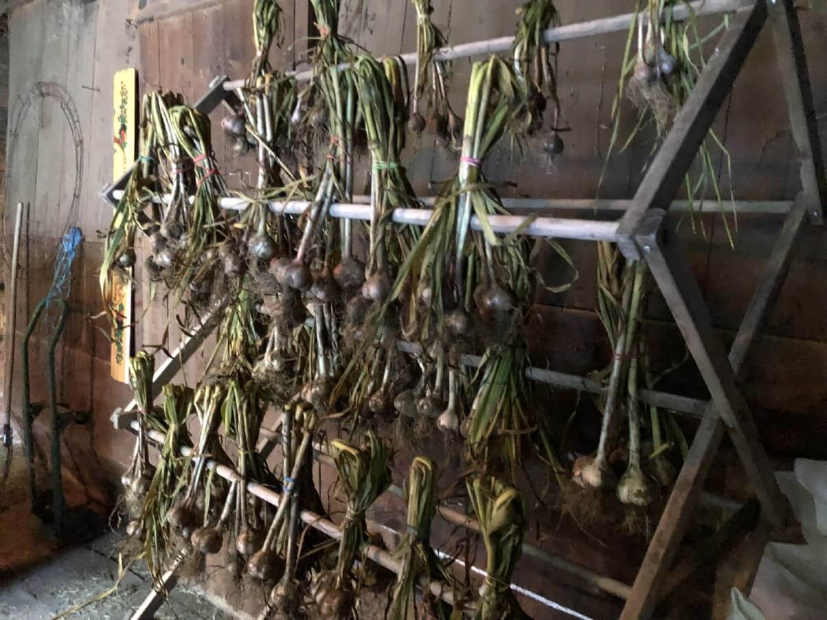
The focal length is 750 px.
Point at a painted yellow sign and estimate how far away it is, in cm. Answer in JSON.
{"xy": [119, 168], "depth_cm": 245.1}
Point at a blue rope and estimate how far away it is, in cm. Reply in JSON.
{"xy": [64, 266], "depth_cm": 269.7}
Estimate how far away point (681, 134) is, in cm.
107.7
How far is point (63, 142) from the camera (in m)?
2.731
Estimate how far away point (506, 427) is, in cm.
138.5
